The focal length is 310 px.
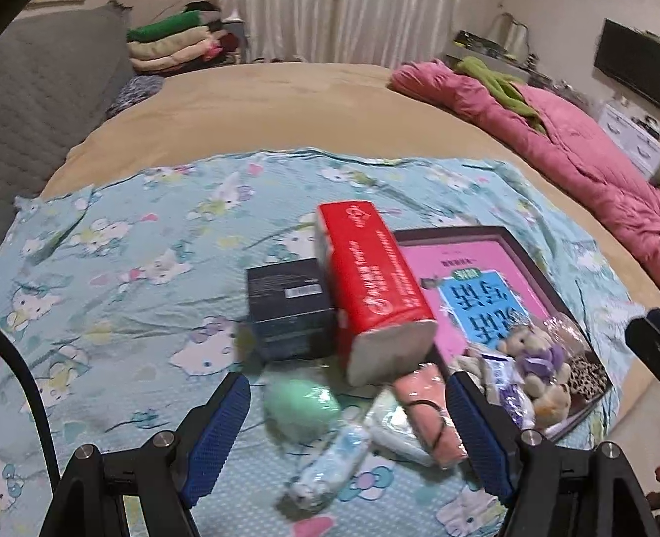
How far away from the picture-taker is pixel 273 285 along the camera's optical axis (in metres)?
0.280

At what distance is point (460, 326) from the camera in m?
0.321

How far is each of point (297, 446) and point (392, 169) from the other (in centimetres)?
51.3

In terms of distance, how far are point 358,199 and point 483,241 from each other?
0.695 ft

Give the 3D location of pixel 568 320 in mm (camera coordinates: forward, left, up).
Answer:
(280, -286, -56)

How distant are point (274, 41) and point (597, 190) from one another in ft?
8.515

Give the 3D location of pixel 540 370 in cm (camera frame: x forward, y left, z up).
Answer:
(21.9, -19.3, -9.0)

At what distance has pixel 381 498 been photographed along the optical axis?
0.197 metres

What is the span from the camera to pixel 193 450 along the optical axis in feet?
0.221

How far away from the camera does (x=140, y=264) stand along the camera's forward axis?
359 millimetres

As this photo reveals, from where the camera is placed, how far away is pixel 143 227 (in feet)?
1.357

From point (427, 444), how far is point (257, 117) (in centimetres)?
80.0

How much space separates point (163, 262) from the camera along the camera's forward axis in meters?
0.366

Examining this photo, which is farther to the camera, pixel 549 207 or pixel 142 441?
pixel 549 207

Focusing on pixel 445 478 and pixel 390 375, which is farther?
pixel 390 375

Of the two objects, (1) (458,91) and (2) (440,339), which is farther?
(1) (458,91)

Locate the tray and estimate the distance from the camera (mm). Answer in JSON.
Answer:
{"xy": [521, 254], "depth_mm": 398}

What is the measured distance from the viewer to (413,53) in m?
2.445
